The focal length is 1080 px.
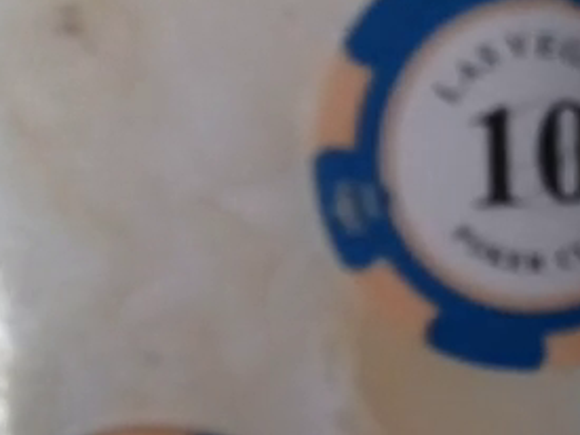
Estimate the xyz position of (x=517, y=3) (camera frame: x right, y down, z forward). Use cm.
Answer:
(2.0, -1.9, 9.3)

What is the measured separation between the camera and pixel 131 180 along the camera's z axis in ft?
0.319

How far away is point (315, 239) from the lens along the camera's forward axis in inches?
3.84

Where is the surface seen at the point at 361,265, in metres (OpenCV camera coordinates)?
(0.006, 0.004, 0.097)

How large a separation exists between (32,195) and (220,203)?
0.017m

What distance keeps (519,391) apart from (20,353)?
4.7 cm

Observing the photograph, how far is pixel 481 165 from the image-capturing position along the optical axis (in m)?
0.095

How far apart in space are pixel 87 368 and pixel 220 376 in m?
0.013

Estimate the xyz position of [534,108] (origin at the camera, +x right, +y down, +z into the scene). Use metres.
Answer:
(0.022, -0.010, 0.094)

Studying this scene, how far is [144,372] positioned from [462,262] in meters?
0.031

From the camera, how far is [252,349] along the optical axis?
0.099 metres

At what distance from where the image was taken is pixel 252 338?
99 millimetres

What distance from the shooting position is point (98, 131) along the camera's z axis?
97mm

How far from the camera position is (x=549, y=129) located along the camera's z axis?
0.094 m

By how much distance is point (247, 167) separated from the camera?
9.7cm

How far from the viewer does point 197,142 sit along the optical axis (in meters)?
0.097

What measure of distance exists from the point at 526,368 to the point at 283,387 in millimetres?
22
